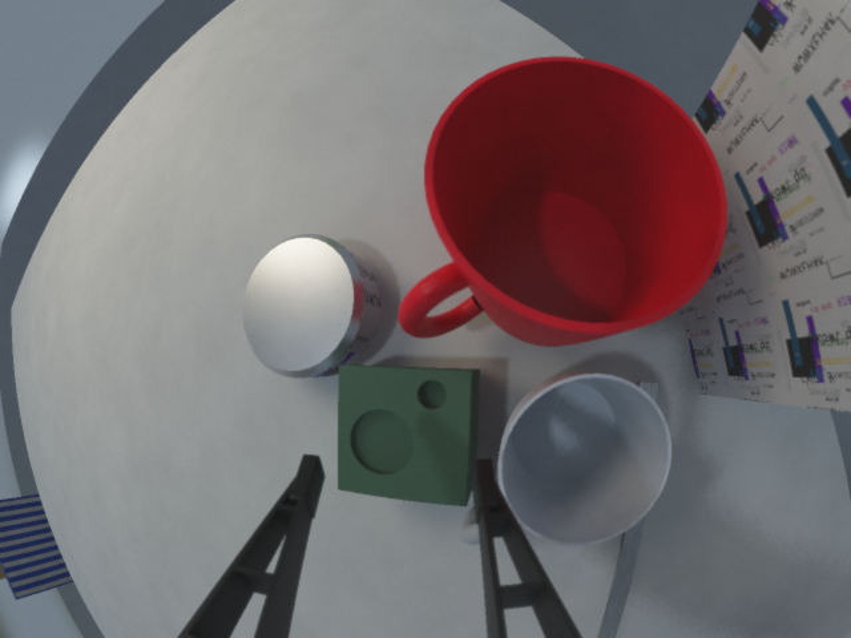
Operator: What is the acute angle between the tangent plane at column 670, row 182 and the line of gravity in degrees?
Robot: 0
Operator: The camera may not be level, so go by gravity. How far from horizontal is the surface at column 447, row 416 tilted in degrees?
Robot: 0
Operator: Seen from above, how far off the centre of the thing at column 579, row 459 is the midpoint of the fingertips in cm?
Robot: 7
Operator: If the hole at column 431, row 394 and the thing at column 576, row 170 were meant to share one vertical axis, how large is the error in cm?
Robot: 9
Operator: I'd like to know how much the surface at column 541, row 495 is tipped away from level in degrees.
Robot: 84
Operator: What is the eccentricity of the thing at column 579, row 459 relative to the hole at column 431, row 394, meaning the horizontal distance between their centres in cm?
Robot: 7
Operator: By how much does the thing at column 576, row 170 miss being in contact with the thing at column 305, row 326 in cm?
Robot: 4
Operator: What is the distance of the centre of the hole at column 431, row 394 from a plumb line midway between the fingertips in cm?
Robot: 2
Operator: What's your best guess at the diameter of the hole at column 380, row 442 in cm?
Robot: 3
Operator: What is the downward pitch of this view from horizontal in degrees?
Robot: 75
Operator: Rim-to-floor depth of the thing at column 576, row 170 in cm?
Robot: 11
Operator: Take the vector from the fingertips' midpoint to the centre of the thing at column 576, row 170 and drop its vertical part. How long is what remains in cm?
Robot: 11
